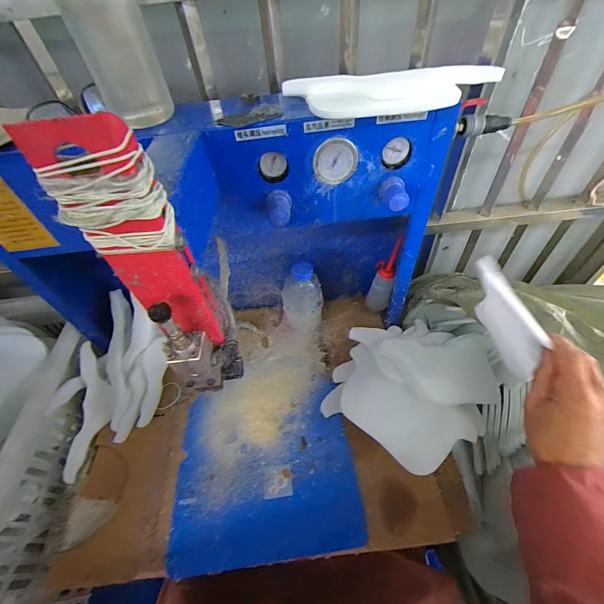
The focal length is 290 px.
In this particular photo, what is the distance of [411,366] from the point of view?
0.538m

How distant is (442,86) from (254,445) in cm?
60.3

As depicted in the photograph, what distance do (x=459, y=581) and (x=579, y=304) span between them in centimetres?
52.3

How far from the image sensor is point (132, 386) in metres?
0.565

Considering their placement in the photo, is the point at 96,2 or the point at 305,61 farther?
the point at 305,61

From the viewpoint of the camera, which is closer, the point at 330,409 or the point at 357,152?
the point at 357,152

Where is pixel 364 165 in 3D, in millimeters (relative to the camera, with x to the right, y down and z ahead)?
(84, -183, 393)

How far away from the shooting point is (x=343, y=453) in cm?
51.2

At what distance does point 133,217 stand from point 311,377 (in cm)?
47.4

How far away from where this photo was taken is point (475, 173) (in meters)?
0.593

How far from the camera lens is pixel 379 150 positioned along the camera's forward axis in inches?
15.06

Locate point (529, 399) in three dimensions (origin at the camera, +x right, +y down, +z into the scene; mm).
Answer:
(245, 105, 316)

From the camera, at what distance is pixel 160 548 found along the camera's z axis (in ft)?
1.448

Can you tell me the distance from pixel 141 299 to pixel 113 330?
18.40 inches

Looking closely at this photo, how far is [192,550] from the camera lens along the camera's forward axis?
43.6cm

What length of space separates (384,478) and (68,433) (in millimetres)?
610

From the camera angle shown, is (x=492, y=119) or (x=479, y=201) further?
(x=479, y=201)

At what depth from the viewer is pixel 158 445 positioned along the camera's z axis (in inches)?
21.15

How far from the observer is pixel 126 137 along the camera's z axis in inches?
7.23

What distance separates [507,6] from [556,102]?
218 mm

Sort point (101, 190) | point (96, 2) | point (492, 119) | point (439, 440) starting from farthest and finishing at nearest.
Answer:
point (439, 440) > point (492, 119) > point (96, 2) > point (101, 190)

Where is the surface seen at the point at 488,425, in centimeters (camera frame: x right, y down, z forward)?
(38.6, 25.6, 60.8)

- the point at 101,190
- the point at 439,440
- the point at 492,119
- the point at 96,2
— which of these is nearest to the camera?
the point at 101,190
